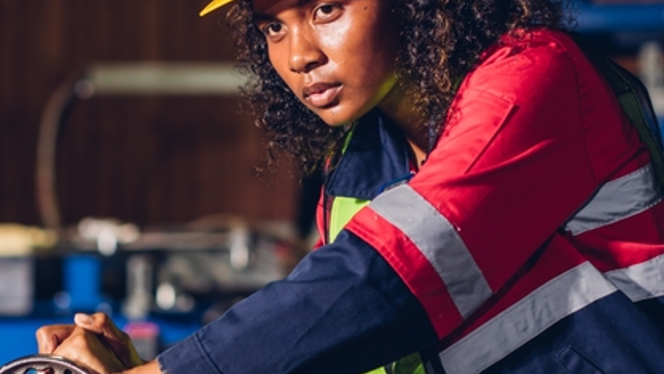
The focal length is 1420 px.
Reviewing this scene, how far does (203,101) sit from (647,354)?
650 centimetres

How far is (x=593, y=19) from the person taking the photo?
418cm

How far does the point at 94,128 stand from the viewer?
25.6ft

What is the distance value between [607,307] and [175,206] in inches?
256

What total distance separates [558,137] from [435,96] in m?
0.16

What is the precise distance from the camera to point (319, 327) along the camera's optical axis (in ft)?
4.11

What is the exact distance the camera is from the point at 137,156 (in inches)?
306

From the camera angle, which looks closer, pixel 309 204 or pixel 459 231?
pixel 459 231

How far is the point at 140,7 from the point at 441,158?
6686mm

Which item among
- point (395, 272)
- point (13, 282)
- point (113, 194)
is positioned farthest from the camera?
point (113, 194)

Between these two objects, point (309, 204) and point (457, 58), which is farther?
point (309, 204)

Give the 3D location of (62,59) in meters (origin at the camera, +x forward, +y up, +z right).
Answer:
(7.81, 0.71, -1.49)

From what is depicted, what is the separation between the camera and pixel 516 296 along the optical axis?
4.47 feet

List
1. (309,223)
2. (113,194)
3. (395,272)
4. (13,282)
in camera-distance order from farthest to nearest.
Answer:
(113,194) → (309,223) → (13,282) → (395,272)

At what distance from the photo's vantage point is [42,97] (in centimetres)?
780

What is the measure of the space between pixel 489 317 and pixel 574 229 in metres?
0.12

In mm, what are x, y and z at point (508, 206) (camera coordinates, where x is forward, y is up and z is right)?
(1309, -18, 158)

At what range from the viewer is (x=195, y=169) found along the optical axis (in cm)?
778

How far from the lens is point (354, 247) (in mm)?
1268

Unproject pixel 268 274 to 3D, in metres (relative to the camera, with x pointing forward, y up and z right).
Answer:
(4.54, -0.28, -0.20)

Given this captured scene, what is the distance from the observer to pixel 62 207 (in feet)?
25.6

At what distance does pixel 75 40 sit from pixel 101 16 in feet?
0.63

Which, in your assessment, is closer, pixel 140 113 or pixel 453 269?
pixel 453 269
